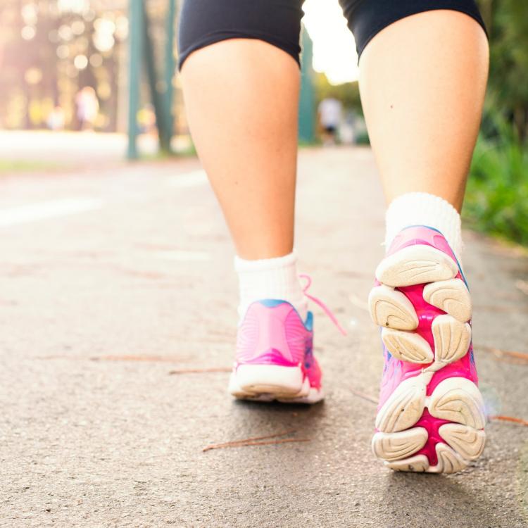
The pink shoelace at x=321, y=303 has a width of 0.6 cm.
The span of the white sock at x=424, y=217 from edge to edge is 6.8 cm.
